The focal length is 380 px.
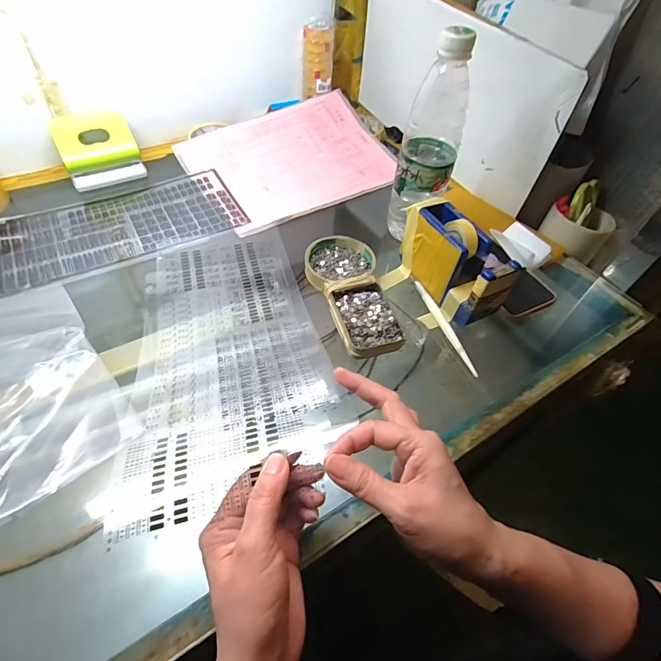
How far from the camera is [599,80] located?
489 millimetres

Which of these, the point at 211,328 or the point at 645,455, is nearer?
the point at 211,328

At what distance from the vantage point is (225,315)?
1.371ft

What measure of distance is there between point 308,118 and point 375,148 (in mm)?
127

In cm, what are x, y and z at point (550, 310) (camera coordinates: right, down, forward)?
(34.3, -3.1, 59.9)

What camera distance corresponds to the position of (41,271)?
17.53 inches

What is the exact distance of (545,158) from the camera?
1.609 ft

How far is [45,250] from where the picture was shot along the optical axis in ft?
1.532

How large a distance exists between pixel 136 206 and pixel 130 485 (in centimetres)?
41.5

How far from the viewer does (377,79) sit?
2.332 feet

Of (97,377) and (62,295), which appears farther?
(62,295)

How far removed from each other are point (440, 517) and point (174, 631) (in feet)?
0.632

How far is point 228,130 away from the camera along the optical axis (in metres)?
0.620

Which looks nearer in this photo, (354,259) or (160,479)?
(160,479)

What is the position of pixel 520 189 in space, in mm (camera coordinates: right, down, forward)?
(265, -198, 537)

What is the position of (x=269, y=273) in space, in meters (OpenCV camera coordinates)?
(-0.074, -0.069, 0.465)

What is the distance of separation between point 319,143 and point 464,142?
0.234 meters

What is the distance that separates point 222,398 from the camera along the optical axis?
31.8 cm

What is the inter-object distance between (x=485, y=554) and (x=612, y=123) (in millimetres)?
596

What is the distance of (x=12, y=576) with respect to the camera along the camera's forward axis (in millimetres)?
405

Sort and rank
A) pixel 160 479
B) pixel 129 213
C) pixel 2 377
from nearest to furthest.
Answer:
1. pixel 160 479
2. pixel 2 377
3. pixel 129 213

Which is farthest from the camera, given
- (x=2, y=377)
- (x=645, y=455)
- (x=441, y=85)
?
(x=645, y=455)

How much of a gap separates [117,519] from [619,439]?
5.571 feet
